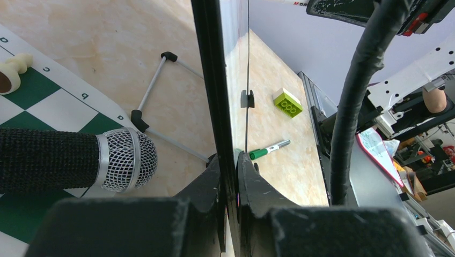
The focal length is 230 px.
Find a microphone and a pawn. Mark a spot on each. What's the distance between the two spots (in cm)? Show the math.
Microphone: pixel (51, 160), depth ≈ 13.9 cm
Pawn: pixel (16, 64), depth ≈ 17.9 cm
Offset in the image plane ≈ 9.1 cm
Depth offset = 17.9 - 13.9 = 4.0 cm
Straight-line distance = √(offset in the image plane² + depth offset²) = √(9.1² + 4.0²) = 9.9 cm
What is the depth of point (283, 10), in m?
0.745
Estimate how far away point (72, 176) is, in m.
0.148
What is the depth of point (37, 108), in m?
0.184
